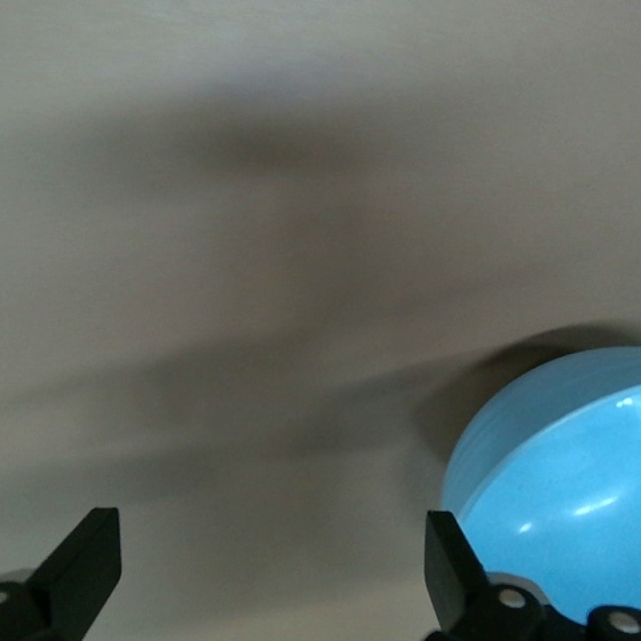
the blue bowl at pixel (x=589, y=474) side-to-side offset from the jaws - Right by 13 cm
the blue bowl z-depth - 22 cm
